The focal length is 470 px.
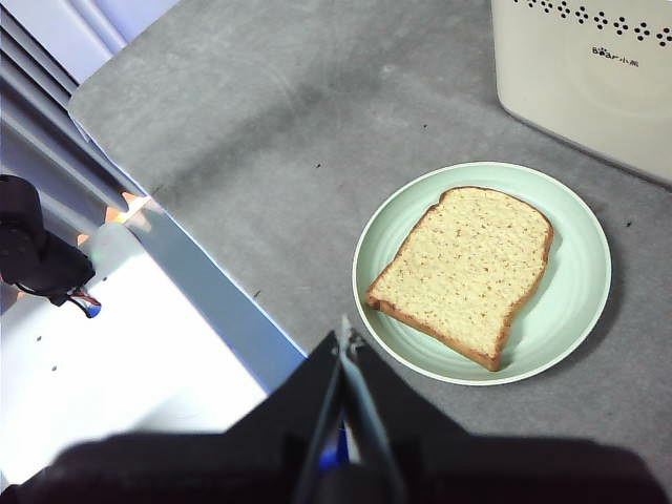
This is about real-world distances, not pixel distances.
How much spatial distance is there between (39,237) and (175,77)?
1.070 ft

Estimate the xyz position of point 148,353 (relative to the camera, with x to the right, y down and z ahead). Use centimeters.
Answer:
(-19.3, 10.2, 46.9)

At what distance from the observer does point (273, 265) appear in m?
0.472

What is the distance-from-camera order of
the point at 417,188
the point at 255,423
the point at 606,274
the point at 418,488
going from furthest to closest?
the point at 417,188 → the point at 606,274 → the point at 255,423 → the point at 418,488

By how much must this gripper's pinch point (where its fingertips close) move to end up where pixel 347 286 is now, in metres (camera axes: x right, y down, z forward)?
(0.002, 0.007, 0.302)

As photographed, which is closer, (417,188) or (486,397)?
(486,397)

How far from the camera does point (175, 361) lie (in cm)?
45.6

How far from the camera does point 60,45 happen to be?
1.159 metres

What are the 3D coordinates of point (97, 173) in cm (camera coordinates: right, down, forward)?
(-80.4, -24.9, 154.6)

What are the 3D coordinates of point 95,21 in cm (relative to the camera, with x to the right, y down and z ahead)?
(-59.8, -54.9, 113.7)

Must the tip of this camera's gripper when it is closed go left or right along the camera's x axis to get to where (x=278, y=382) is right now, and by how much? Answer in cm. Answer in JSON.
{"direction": "left", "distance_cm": 5.8}

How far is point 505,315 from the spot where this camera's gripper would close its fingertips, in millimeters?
252

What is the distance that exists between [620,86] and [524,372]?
0.690ft

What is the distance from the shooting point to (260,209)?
1.683 feet

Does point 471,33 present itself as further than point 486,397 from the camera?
Yes

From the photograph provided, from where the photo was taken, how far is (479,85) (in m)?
0.501

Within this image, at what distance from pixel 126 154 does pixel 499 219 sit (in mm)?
491

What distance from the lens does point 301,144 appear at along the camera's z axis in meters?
0.542

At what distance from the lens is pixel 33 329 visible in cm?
52.8

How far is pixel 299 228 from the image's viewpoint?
1.589 feet

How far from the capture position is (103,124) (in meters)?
0.683

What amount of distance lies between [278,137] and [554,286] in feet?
1.137

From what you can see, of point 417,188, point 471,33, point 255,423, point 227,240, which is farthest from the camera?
point 471,33

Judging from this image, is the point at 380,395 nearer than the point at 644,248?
Yes

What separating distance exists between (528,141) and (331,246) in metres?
0.212

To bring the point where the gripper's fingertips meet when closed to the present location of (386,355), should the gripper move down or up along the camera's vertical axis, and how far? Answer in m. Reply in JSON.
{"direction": "down", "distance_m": 0.061}

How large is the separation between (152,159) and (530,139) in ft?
1.482
